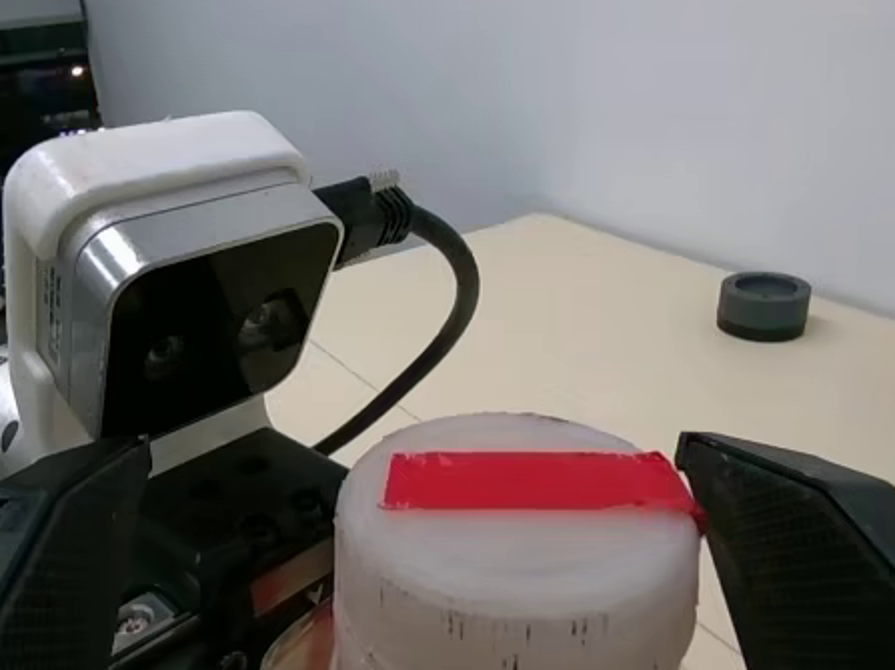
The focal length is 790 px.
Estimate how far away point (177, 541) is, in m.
0.121
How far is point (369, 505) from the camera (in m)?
0.093
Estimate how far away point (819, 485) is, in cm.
7.4
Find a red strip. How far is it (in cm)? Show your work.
Location: (435, 479)
Edges: (390, 475), (686, 487)
Span in pixels = sqrt((686 - 390)**2 + (487 - 475)**2) = 296 px
Real span ~ 3.5 cm
Depth = focal length * real span / span in pixels = 790 * 3.5 / 296 = 9.3 cm
